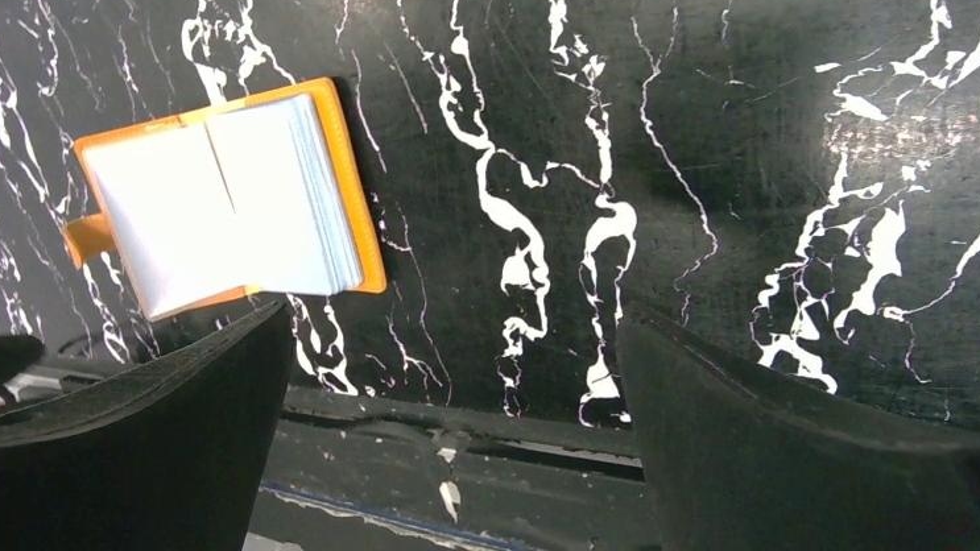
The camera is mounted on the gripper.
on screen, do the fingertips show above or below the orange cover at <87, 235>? In the frame, the fingertips are below the orange cover at <87, 235>.
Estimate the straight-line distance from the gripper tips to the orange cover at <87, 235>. Around 24.6 cm, I'd say.
